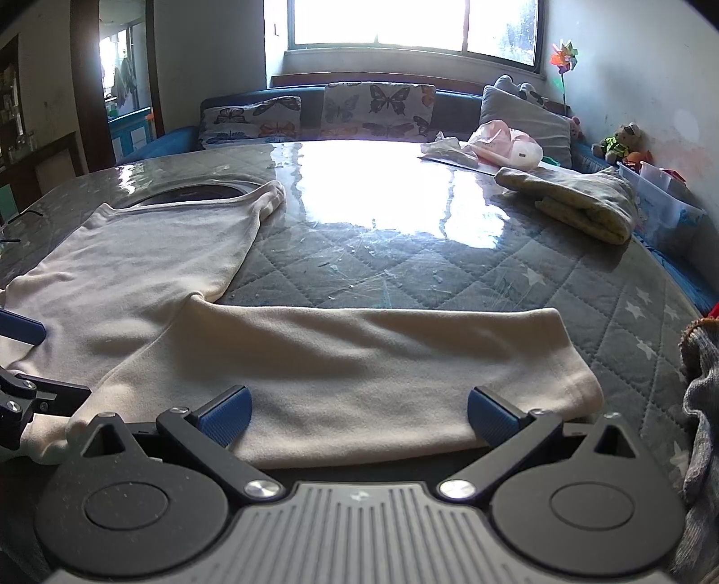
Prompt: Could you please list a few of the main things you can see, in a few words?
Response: Cream garment, table, cushions, sofa, window, pinwheel

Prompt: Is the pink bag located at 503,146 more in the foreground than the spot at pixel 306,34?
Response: yes

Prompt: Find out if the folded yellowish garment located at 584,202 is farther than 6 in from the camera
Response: yes

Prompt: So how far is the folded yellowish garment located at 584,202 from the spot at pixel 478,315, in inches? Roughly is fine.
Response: Approximately 10 in.

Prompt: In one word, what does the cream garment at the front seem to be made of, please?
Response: Fabric

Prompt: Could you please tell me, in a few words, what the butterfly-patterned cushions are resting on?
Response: The blue sofa

